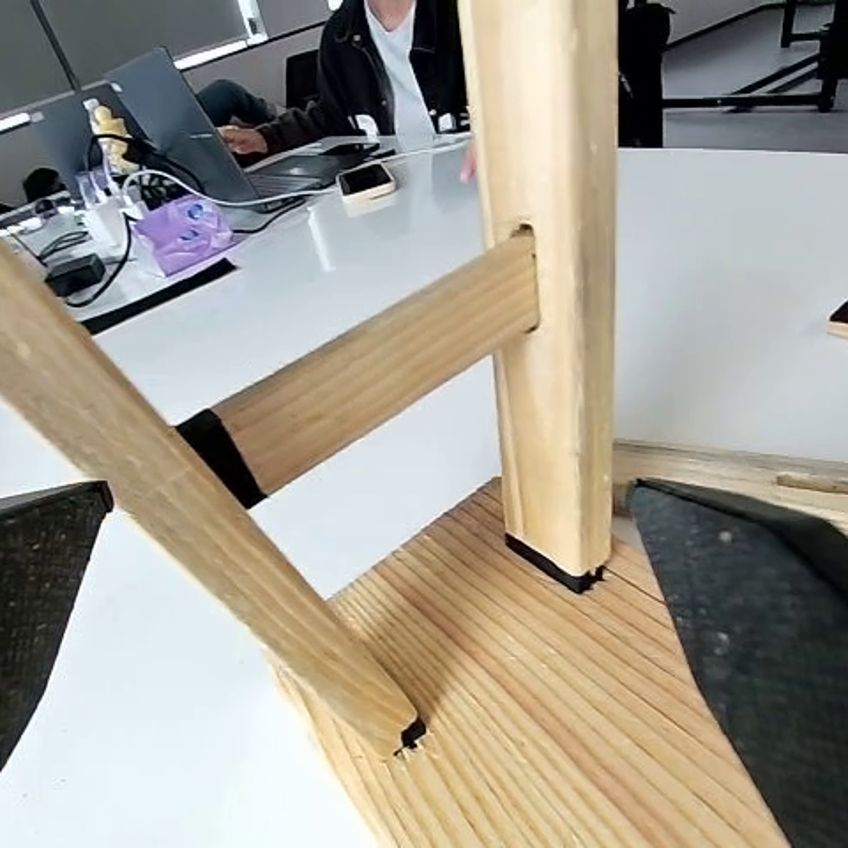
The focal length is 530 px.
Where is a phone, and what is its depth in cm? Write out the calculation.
Pixel: (361, 184)
Edge pixels: (340, 190), (391, 176)
Size in the image = √((391 - 340)² + (190 - 176)²) = 53 px
True size ≈ 8.5 cm
Depth = focal length × true size / size in the image = 530 × 8.5 / 53 = 85.0 cm
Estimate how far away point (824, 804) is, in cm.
5.4
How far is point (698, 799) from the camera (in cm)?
14.3
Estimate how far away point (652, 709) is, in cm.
16.3
